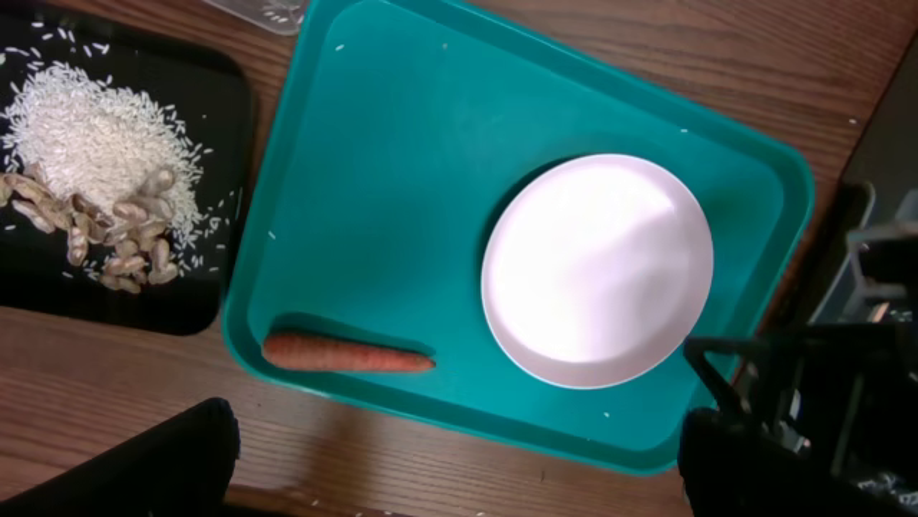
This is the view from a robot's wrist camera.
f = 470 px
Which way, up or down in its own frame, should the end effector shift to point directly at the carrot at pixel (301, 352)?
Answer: down
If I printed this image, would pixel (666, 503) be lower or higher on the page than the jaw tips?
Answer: lower
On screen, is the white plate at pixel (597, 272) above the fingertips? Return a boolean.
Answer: true
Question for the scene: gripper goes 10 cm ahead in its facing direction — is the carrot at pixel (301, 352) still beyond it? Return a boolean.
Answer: true
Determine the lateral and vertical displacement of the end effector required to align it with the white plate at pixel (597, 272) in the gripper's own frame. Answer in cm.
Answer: 11.0 cm to the right; 10.1 cm down
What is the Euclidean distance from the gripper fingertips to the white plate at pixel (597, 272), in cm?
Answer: roughly 30.2 cm
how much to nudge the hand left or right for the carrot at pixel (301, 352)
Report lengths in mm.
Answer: 116 mm to the left
